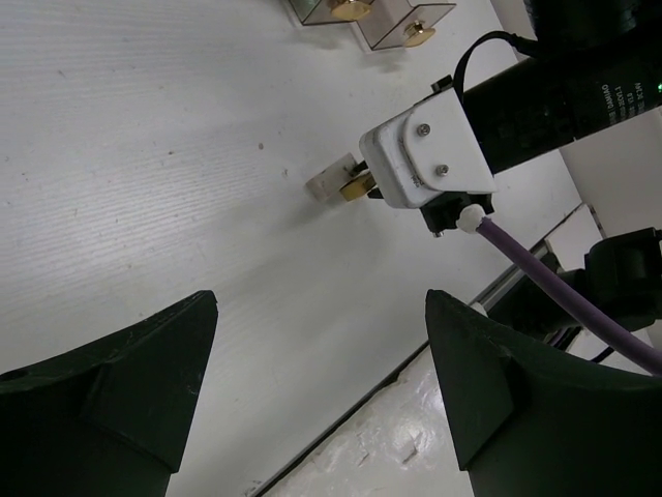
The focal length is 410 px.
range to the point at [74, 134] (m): 0.234
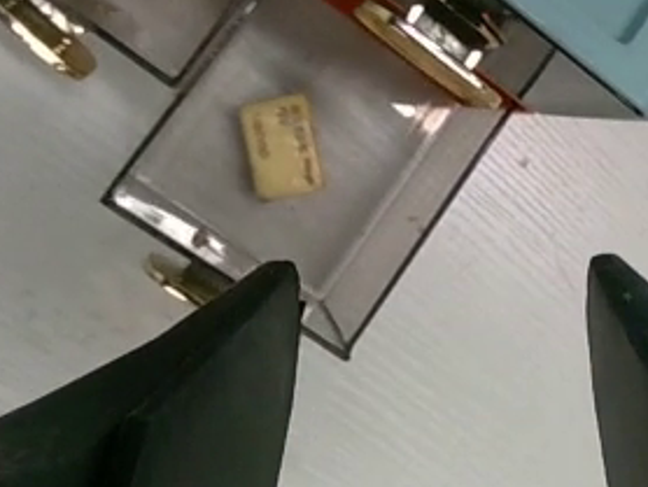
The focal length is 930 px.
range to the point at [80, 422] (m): 0.090
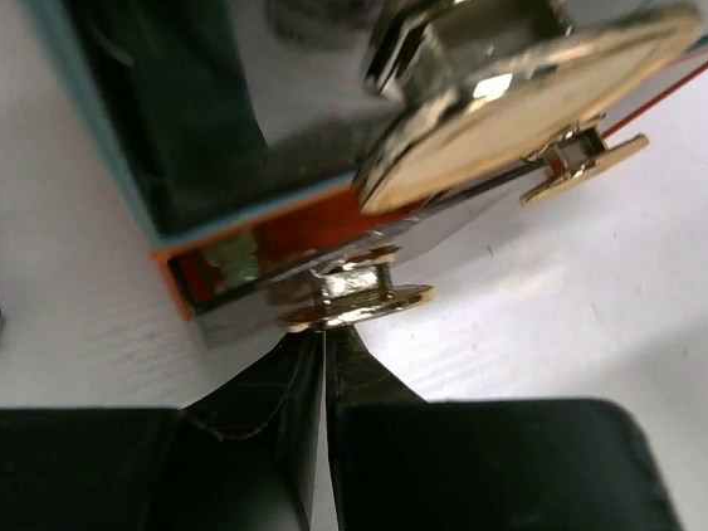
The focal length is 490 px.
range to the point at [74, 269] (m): 0.144
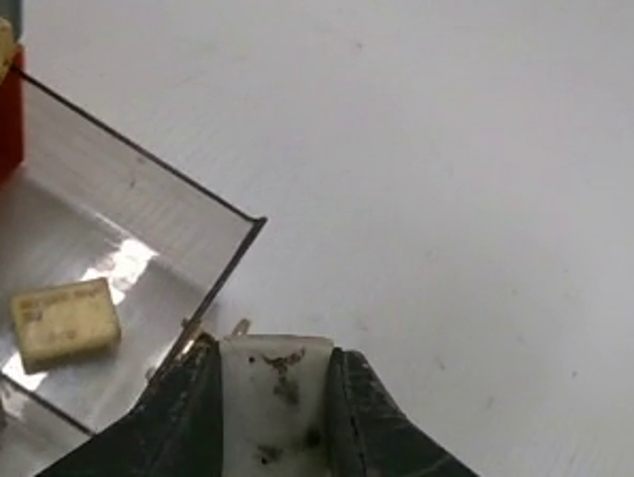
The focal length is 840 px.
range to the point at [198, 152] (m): 0.329
